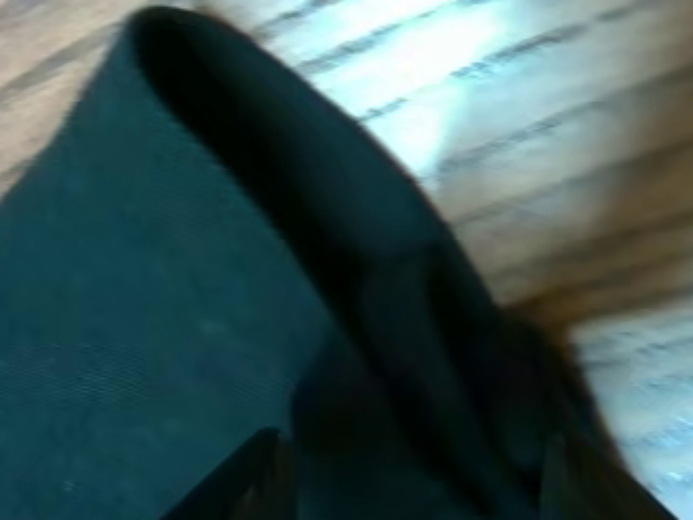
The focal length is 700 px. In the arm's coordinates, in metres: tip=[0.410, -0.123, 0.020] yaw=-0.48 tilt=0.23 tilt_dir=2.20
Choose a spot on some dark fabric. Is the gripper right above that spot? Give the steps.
Dark fabric: pixel (214, 288)
Going straight down, the gripper lands at: (443, 381)
Error right in the image ≈ -0.041 m
Error up in the image ≈ 0.011 m
Image right, in the arm's axes = (cos(yaw), sin(yaw)) = (cos(-0.48), sin(-0.48)) = (0.887, -0.462)
Image up, in the arm's axes = (-sin(yaw), cos(yaw)) = (0.462, 0.887)
Move = error right · image right + error up · image up = -0.041 · (0.887, -0.462) + 0.011 · (0.462, 0.887) = (-0.031, 0.029) m
Target = tip + move = (0.410, -0.123) + (-0.031, 0.029) = (0.379, -0.094) m
Distance to move = √((-0.031)² + 0.029²) = 0.042 m
Lined up (within 0.02 m)? 0.042 ≥ 0.02, so no
